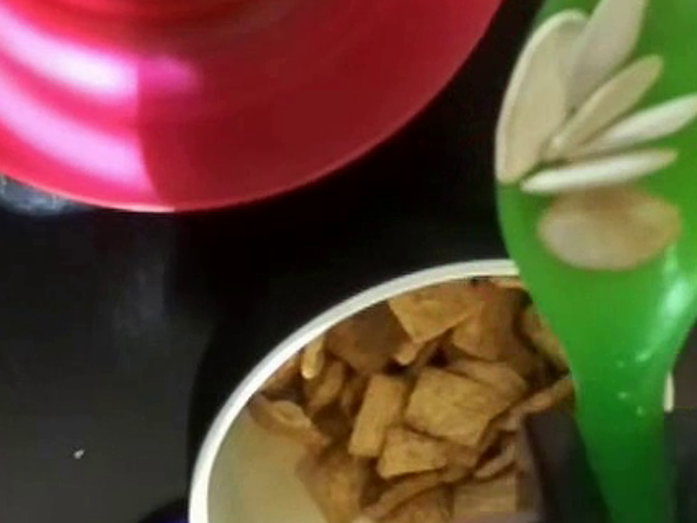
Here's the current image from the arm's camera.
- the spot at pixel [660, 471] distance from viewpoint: 15.0 centimetres
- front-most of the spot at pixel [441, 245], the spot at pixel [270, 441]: The spot at pixel [441, 245]
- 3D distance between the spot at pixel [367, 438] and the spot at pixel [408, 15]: 10.6 centimetres
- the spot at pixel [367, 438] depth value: 29.6 centimetres
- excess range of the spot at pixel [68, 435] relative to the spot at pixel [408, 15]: 8.4 centimetres
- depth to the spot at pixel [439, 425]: 29.4 centimetres
